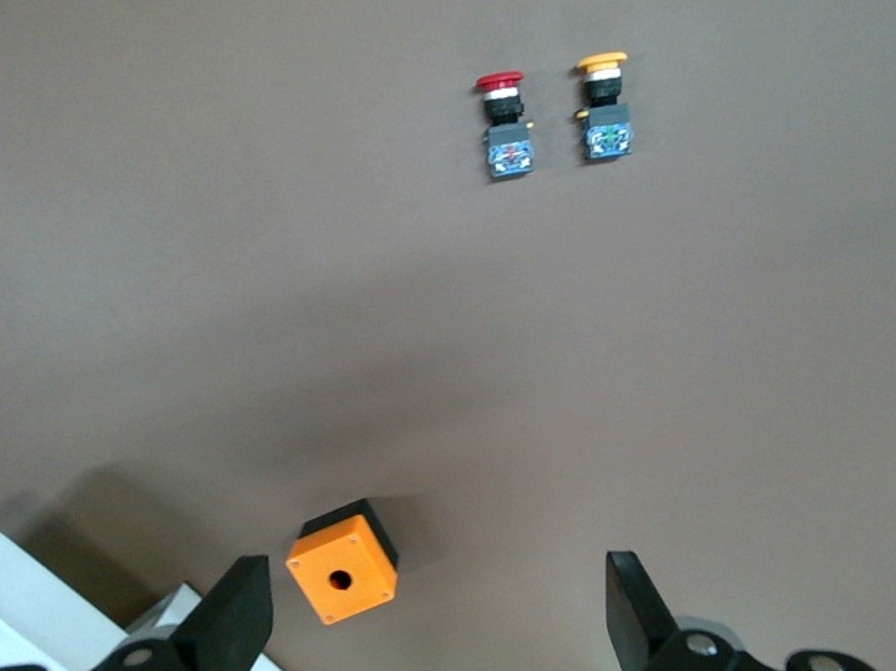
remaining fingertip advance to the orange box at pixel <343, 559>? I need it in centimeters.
33.3
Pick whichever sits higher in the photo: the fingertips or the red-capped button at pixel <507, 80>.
the red-capped button at pixel <507, 80>
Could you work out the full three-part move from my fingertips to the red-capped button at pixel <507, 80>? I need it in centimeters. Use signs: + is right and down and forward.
[+3.8, -24.0, +30.6]
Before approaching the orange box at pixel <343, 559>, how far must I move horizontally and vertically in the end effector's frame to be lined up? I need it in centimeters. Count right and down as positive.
[-10.5, +16.3]
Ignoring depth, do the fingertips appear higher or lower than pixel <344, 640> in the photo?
higher
